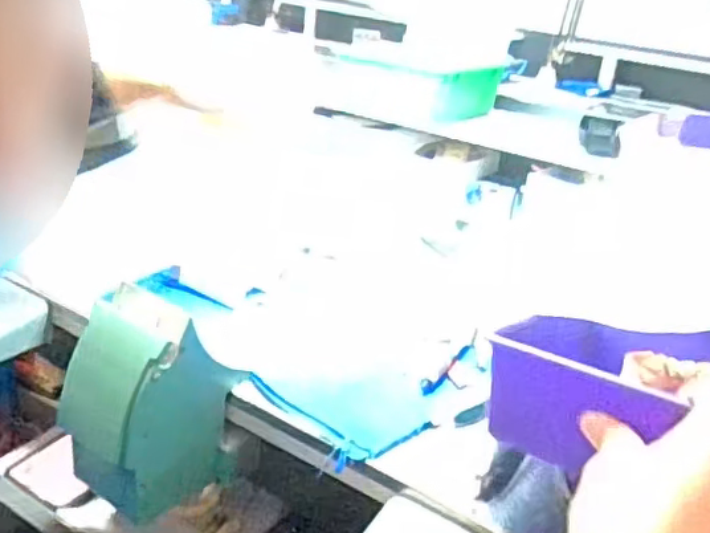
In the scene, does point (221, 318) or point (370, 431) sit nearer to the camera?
point (370, 431)

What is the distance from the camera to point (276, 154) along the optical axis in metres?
0.930

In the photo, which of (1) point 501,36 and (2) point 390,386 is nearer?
(2) point 390,386

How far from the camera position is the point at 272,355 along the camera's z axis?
1.927 ft

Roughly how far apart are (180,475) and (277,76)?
2.103ft

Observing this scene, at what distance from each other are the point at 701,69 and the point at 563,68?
1.282 ft

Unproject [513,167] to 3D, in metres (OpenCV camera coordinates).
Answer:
(0.205, -0.128, 0.957)

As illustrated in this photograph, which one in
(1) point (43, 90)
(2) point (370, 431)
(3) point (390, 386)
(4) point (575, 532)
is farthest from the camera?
(3) point (390, 386)

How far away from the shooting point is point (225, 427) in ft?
1.739

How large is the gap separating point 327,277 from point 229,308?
10.3 cm

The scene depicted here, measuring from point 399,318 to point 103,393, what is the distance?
0.266 metres

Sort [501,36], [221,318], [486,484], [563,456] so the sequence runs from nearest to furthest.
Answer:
[563,456], [486,484], [221,318], [501,36]

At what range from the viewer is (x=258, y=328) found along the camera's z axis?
0.624m

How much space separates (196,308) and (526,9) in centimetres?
197.0

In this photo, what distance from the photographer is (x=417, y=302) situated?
0.665m

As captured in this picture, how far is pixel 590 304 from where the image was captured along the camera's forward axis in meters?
0.627

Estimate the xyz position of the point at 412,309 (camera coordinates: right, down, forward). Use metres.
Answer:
(0.051, 0.038, 0.658)

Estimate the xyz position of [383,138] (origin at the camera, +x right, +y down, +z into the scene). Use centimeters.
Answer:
(3.6, -16.2, 93.8)

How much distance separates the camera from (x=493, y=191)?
875 mm

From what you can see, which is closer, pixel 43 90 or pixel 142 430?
pixel 43 90

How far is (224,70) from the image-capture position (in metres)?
1.001

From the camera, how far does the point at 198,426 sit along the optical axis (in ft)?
1.683

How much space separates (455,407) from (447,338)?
9.4 cm
